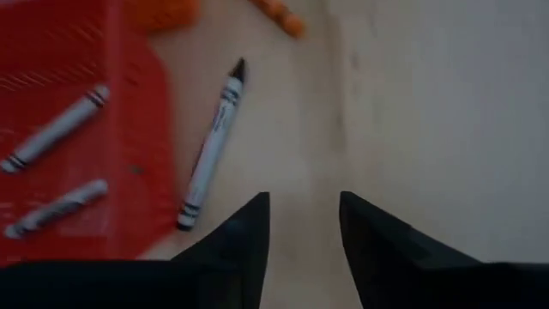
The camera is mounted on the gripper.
(1) If this image loads line by line from the bottom up, which of the orange crayon at pixel (286, 24) or the grey-white crayon at pixel (82, 110) appears on screen first?
Solution: The grey-white crayon.
(2) Seen from the camera, would moving rightward make the gripper's sideways miss of the grey-white crayon at pixel (82, 110) worse?
Solution: Yes.
(3) If crop_x is updated from the grey-white crayon at pixel (82, 110)'s center x to the orange crayon at pixel (286, 24)'s center x, does the crop move toward the right or left?
Solution: Right.
